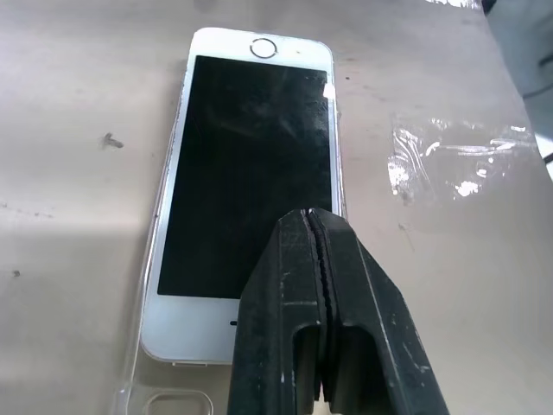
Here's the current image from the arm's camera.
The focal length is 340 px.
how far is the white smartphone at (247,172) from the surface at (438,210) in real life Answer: around 7 cm
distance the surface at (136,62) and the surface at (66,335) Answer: around 10 cm
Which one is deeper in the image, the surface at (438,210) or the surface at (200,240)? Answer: the surface at (438,210)
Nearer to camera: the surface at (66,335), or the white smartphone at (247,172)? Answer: the surface at (66,335)
